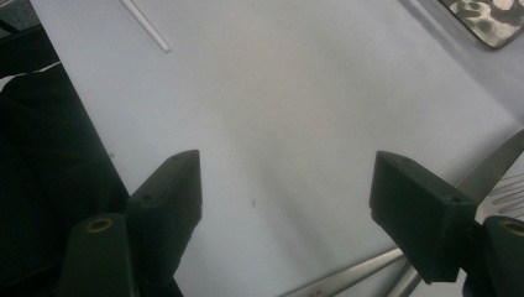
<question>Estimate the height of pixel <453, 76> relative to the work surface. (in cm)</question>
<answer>0.0</answer>
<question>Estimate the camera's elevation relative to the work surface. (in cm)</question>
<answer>17.2</answer>
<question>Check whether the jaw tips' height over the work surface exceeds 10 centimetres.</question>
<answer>Nope</answer>
